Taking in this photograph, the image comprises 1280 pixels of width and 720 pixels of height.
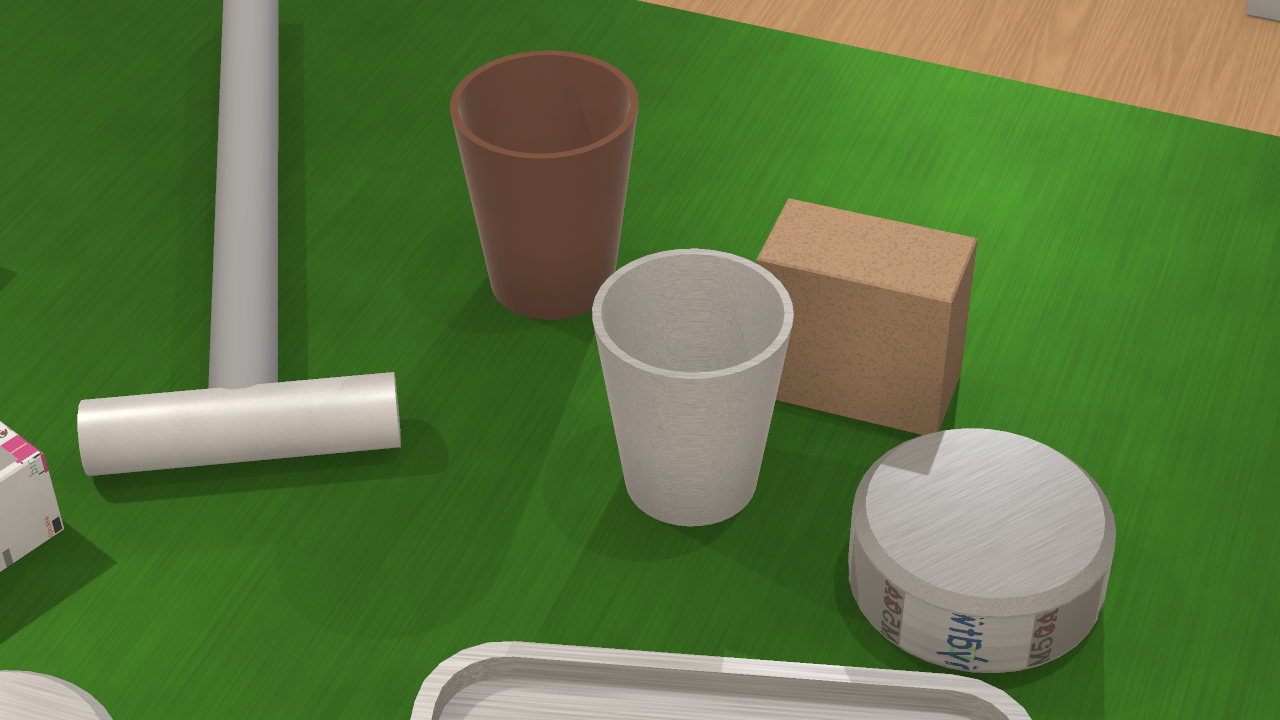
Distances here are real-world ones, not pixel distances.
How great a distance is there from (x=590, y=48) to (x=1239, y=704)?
433 mm

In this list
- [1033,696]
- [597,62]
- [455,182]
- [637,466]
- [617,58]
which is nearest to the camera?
[1033,696]

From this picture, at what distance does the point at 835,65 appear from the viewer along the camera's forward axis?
0.946 m

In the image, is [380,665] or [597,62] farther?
[597,62]

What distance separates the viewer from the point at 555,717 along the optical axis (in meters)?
0.668

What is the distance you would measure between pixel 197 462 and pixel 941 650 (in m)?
0.267

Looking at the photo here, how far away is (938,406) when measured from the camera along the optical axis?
2.475 ft

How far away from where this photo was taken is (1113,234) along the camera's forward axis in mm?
853

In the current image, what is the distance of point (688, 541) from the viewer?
729 mm

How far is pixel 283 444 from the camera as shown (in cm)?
74.6

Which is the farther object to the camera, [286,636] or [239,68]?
[239,68]

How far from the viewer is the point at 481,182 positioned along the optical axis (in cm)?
77.6

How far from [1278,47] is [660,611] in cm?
171.1

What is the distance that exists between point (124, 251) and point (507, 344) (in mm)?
166

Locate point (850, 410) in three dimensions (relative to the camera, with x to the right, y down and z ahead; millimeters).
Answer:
(76, 18, 771)

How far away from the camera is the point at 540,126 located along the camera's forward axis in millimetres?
820

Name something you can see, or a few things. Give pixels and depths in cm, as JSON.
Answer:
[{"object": "cup", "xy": [692, 417], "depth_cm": 69.0}, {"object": "box", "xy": [871, 314], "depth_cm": 73.8}]

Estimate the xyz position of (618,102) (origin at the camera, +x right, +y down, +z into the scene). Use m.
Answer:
(-0.008, -0.096, 0.796)
